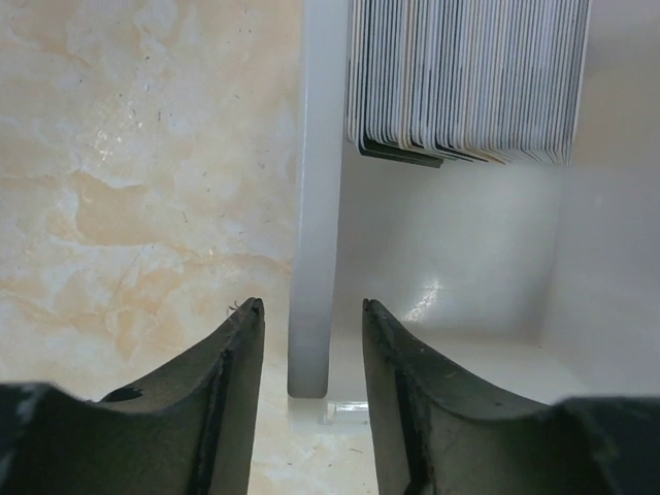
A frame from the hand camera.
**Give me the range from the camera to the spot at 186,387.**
7.2 centimetres

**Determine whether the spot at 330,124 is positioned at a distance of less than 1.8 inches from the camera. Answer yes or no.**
No

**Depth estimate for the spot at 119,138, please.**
17.4 centimetres

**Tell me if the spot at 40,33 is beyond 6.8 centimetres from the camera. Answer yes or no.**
Yes

